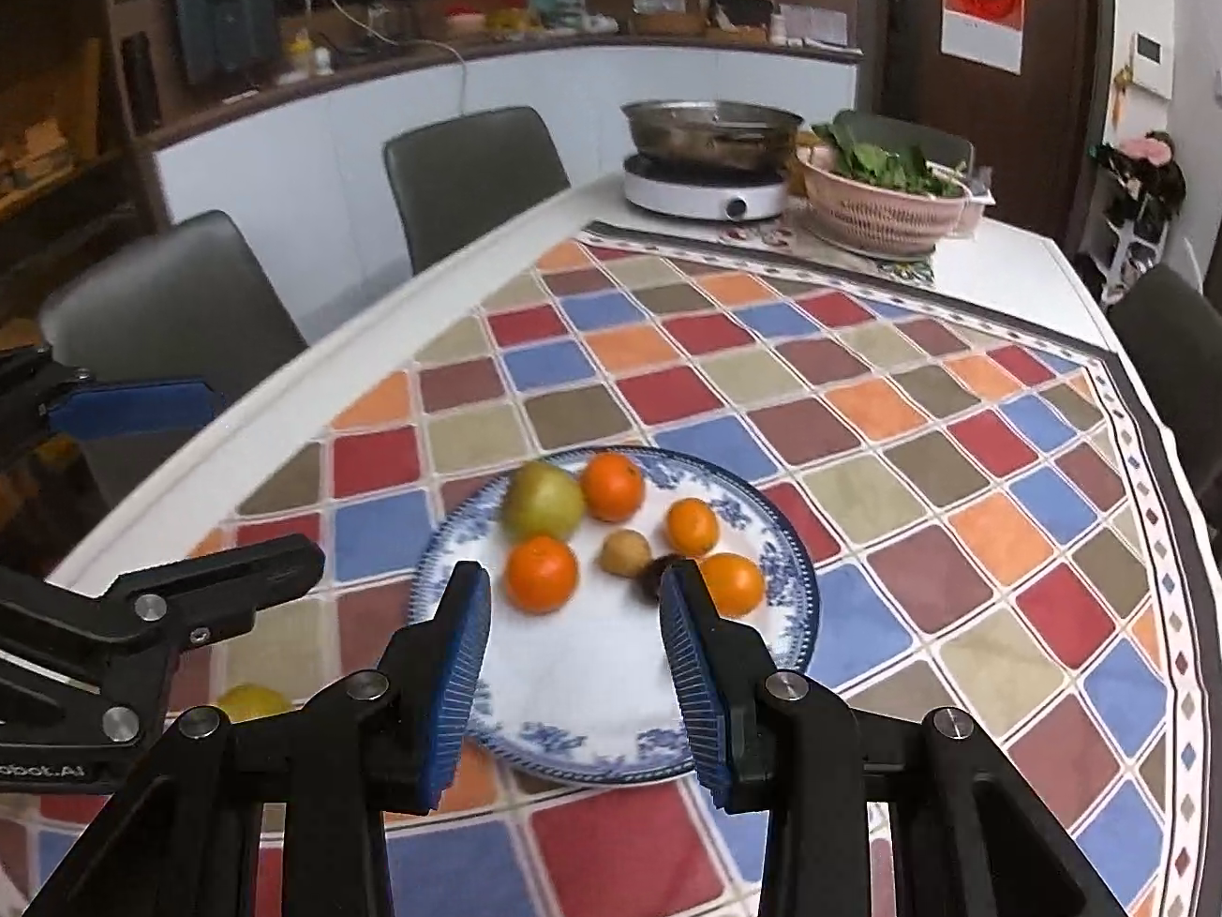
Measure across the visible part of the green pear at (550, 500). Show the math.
Real span ~ 4.5 cm
Opposite edges: (503, 502), (584, 499)
Apparent span = sqrt((584 - 503)**2 + (502 - 499)**2) = 81 px
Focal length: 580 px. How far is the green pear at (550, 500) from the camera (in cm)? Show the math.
Depth = focal length * real span / apparent span = 580 * 4.5 / 81 = 32.2 cm
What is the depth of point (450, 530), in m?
0.331
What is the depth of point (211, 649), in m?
0.274
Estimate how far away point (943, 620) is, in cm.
26.6
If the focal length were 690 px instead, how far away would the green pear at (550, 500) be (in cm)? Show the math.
Depth = focal length * real span / apparent span = 690 * 4.5 / 81 = 38.3 cm
